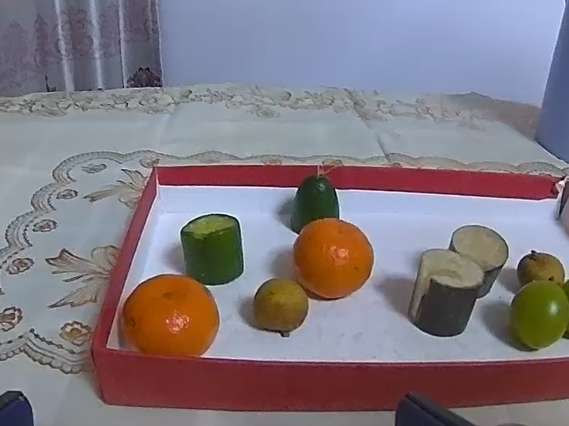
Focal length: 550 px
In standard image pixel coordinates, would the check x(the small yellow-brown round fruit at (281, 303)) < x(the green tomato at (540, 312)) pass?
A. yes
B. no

A

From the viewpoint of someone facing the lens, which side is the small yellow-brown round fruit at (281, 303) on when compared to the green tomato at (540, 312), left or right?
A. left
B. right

B

